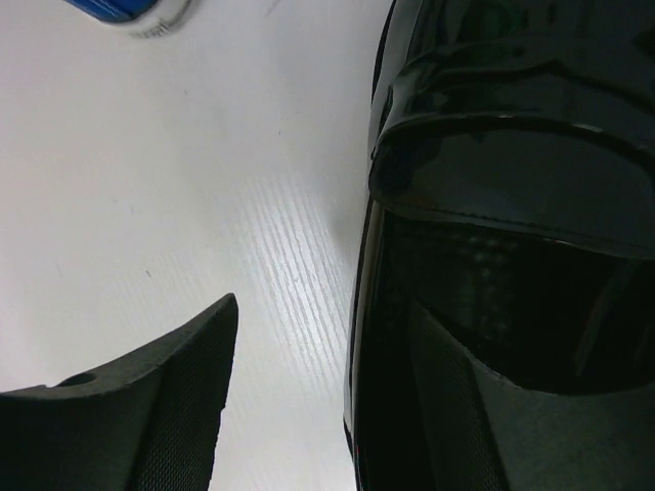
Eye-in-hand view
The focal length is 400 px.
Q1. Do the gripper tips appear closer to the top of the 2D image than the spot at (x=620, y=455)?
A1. yes

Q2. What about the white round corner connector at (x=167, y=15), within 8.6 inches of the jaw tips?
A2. yes

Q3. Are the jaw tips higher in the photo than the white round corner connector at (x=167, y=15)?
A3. no

